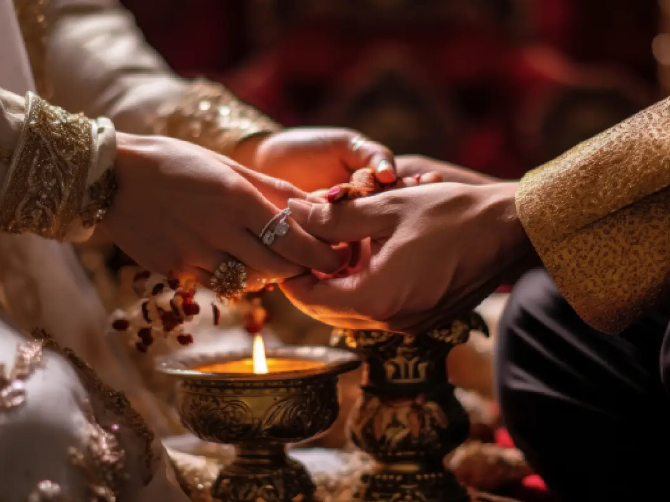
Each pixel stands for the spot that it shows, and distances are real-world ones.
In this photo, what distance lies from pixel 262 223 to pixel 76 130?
0.55ft

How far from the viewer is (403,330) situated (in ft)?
2.62

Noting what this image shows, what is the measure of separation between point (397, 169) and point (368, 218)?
0.58ft

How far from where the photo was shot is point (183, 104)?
112 cm

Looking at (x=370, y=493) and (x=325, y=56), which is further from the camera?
(x=325, y=56)

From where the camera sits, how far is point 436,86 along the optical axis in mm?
3047

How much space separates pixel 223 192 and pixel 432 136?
7.54 feet

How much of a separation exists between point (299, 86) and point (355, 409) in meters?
2.34

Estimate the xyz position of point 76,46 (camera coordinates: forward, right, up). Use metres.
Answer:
(1.13, -0.31, 0.24)

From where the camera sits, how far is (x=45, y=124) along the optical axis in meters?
0.75

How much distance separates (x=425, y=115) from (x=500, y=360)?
2.17 metres

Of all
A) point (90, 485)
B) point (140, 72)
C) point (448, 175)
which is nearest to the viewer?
point (90, 485)

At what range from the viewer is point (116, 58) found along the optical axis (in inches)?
45.2

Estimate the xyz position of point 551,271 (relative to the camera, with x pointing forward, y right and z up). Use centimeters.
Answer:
(78, 18, -2)

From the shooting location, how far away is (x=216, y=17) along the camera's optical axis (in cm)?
309

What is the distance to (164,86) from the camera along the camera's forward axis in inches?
45.3

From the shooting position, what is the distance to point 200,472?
2.96ft

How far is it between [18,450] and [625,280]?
0.48 metres

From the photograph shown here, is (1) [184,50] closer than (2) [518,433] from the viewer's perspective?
No

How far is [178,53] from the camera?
122 inches

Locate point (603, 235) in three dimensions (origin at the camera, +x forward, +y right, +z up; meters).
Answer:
(0.77, 0.22, 0.01)

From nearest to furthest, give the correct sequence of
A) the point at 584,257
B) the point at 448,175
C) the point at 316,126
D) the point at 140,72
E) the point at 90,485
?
the point at 90,485
the point at 584,257
the point at 448,175
the point at 140,72
the point at 316,126
